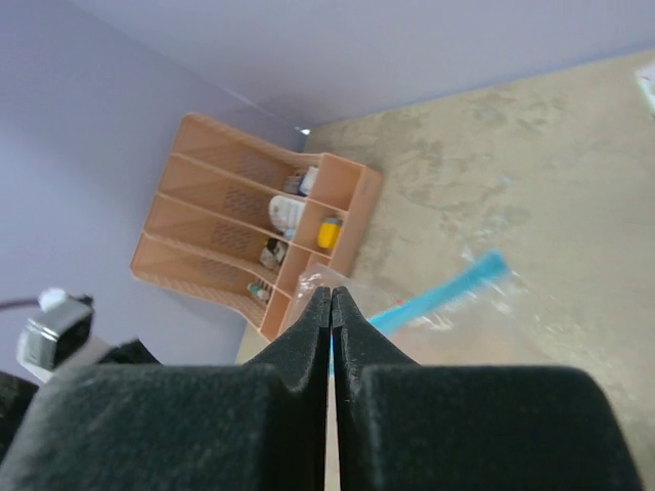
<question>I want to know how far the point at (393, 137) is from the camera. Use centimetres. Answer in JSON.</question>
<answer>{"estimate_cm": 69}</answer>
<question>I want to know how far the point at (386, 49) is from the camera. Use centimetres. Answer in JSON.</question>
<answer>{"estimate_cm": 55}</answer>
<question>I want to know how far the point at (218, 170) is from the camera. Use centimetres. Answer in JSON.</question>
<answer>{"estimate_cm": 80}</answer>
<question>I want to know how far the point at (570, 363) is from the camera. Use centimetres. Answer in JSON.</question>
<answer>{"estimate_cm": 38}</answer>
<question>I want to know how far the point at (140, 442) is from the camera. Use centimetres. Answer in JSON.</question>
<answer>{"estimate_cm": 3}</answer>
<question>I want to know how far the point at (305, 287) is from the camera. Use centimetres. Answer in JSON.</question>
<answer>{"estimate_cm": 60}</answer>
